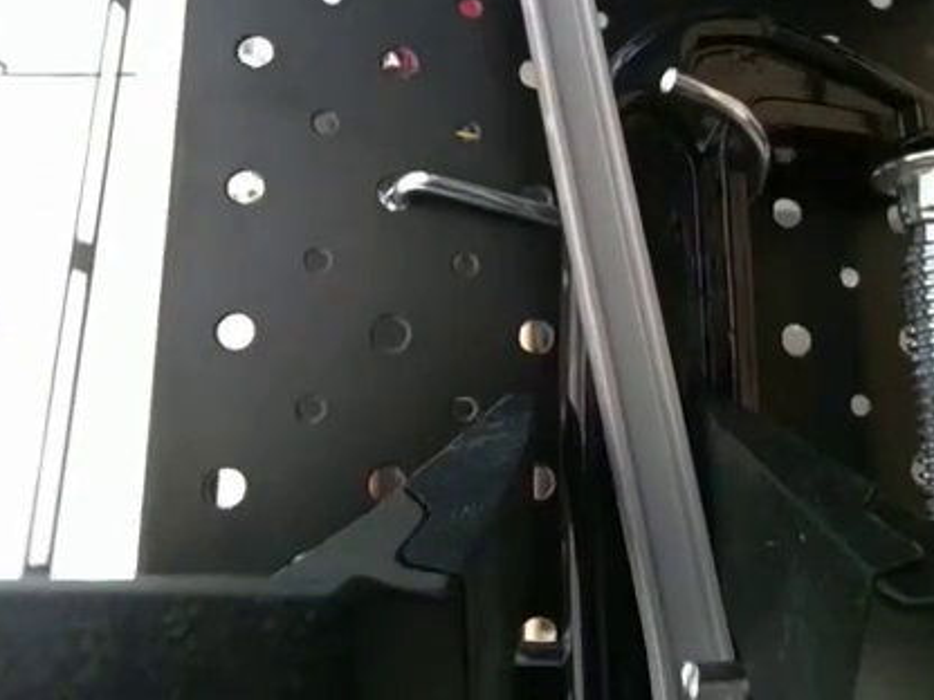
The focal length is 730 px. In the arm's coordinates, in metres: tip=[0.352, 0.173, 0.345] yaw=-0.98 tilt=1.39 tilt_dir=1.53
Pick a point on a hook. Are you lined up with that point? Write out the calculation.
Hook: at (470, 196)
Where the gripper would land if it went straight down: (629, 429)
Gap right in the picture ≈ -0.013 m
Gap up in the picture ≈ 0.041 m
Picture right, in the arm's axes = (cos(yaw), sin(yaw)) = (cos(-0.98), sin(-0.98)) = (0.557, -0.830)
Picture up, in the arm's axes = (-sin(yaw), cos(yaw)) = (0.830, 0.557)
Move = gap right · picture right + gap up · picture up = -0.013 · (0.557, -0.830) + 0.041 · (0.830, 0.557) = (0.027, 0.034) m
Target = tip + move = (0.352, 0.173) + (0.027, 0.034) = (0.379, 0.207) m
Length of the move = √(0.027² + 0.034²) = 0.043 m
Lined up (within 0.02 m)? 0.043 ≥ 0.02, so no
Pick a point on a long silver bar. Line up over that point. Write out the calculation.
Long silver bar: at (591, 274)
Where the gripper would land if it went straight down: (629, 429)
Gap right in the picture ≈ 0.011 m (as if seen from straight overhead; perspective puts the point's pixel left of the landing spot)
Gap up in the picture ≈ 0.020 m
Picture right, in the arm's axes = (cos(yaw), sin(yaw)) = (cos(-0.98), sin(-0.98)) = (0.557, -0.830)
Picture up, in the arm's axes = (-sin(yaw), cos(yaw)) = (0.830, 0.557)
Move = gap right · picture right + gap up · picture up = 0.011 · (0.557, -0.830) + 0.020 · (0.830, 0.557) = (0.023, 0.002) m
Target = tip + move = (0.352, 0.173) + (0.023, 0.002) = (0.375, 0.175) m
Length of the move = √(0.023² + 0.002²) = 0.023 m
Already lined up (within 0.02 m)? 0.023 ≥ 0.02, so no
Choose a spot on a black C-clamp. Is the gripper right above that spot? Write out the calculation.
Black C-clamp: at (795, 77)
Where the gripper would land if it went straight down: (629, 429)
Gap right in the picture ≈ -0.001 m
Gap up in the picture ≈ 0.065 m
Picture right, in the arm's axes = (cos(yaw), sin(yaw)) = (cos(-0.98), sin(-0.98)) = (0.557, -0.830)
Picture up, in the arm's axes = (-sin(yaw), cos(yaw)) = (0.830, 0.557)
Move = gap right · picture right + gap up · picture up = -0.001 · (0.557, -0.830) + 0.065 · (0.830, 0.557) = (0.053, 0.037) m
Target = tip + move = (0.352, 0.173) + (0.053, 0.037) = (0.405, 0.210) m
Length of the move = √(0.053² + 0.037²) = 0.065 m
Lined up (within 0.02 m)? 0.065 ≥ 0.02, so no
